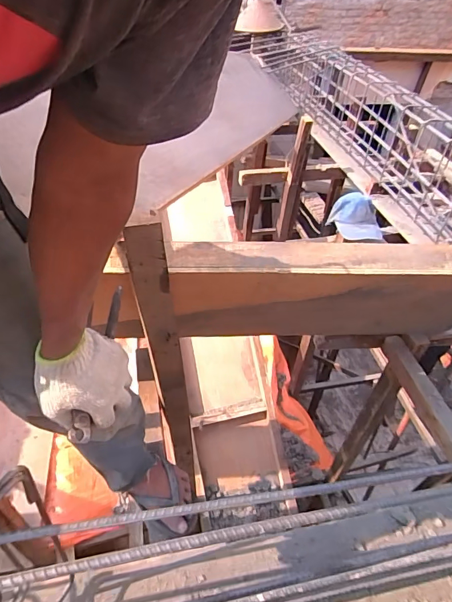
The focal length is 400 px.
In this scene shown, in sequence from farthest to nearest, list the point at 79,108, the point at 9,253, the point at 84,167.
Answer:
the point at 9,253
the point at 84,167
the point at 79,108

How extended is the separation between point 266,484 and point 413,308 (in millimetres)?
1019

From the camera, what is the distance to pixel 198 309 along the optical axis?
952 millimetres

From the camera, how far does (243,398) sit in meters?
1.796

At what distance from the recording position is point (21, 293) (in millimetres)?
467

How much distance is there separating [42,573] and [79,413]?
0.270 meters

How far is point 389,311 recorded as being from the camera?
1.098 m

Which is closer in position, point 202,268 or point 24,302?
point 24,302

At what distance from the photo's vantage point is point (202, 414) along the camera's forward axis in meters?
1.755

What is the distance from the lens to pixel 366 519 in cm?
80.6

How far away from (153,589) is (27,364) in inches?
19.88

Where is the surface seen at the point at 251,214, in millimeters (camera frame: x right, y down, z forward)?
(181, -616, 2826)

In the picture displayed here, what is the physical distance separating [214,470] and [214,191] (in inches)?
53.35

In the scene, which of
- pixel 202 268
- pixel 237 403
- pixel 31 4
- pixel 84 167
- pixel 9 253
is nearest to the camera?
pixel 31 4

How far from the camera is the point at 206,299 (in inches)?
37.40

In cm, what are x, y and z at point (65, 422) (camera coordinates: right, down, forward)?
(-20.9, 15.8, 51.5)

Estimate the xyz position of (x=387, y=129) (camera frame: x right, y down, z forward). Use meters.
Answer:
(0.794, -0.844, 1.947)

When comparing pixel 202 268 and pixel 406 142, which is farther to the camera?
pixel 406 142

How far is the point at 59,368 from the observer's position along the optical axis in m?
0.469

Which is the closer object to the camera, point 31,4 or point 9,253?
point 31,4

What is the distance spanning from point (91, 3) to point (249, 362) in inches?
67.61

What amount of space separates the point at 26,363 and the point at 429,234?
5.053 feet

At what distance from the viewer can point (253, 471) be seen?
1.721 m
